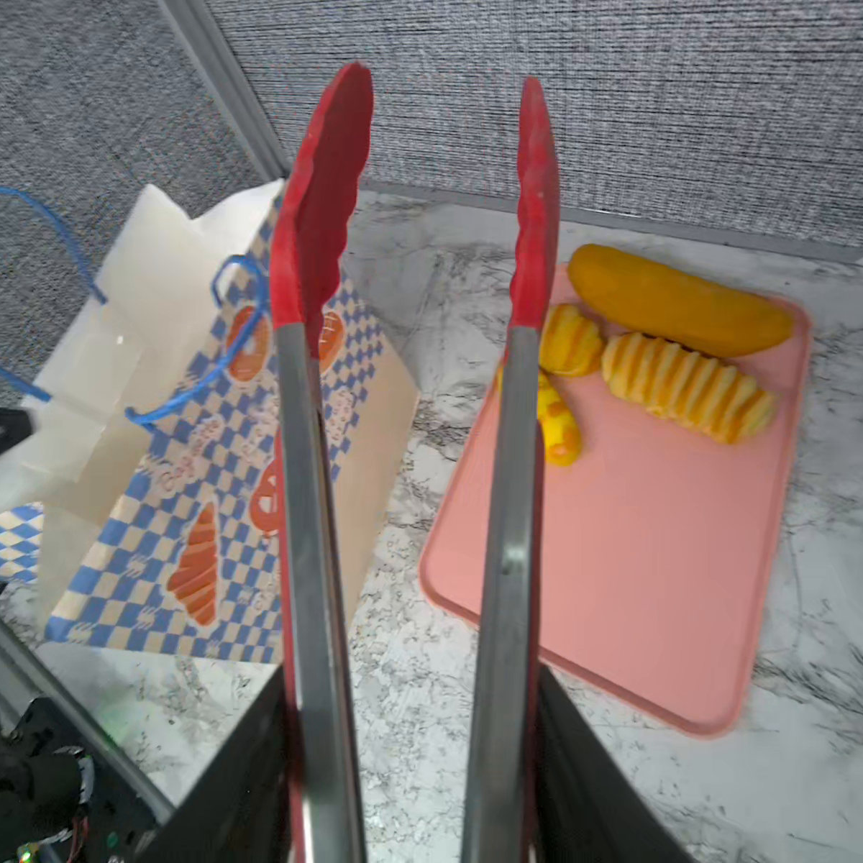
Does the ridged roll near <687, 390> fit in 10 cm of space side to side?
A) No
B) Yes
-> B
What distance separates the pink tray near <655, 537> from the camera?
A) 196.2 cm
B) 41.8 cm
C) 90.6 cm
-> B
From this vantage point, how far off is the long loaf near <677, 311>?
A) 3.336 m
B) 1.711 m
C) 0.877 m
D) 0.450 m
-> D
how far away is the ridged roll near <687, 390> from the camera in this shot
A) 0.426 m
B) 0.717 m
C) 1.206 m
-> A
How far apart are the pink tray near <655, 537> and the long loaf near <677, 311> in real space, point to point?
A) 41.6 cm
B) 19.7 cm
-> B
